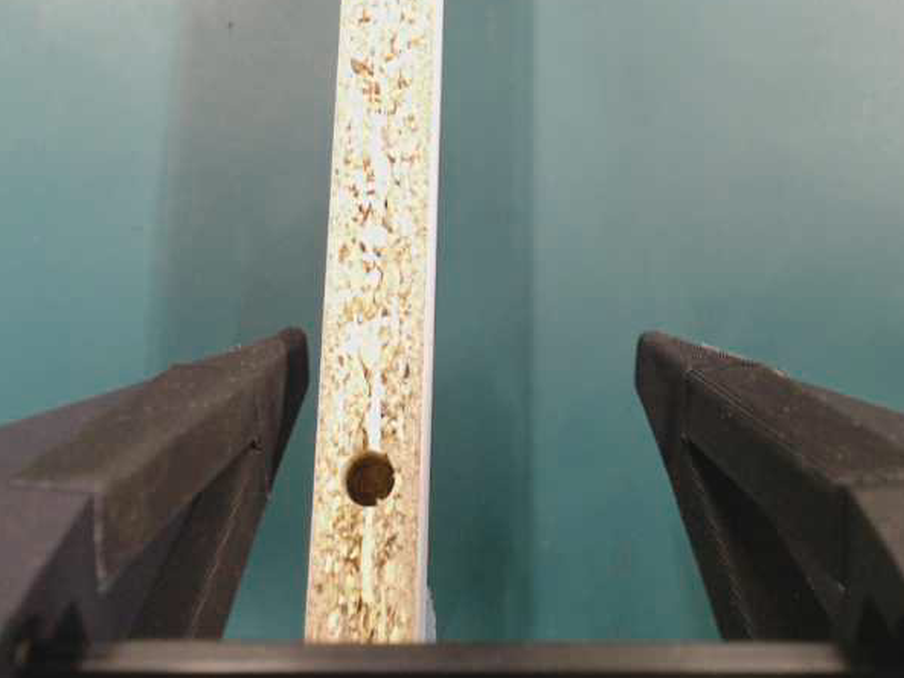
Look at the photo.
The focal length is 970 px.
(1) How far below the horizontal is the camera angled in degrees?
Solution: 79
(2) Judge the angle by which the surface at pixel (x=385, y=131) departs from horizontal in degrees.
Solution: 1
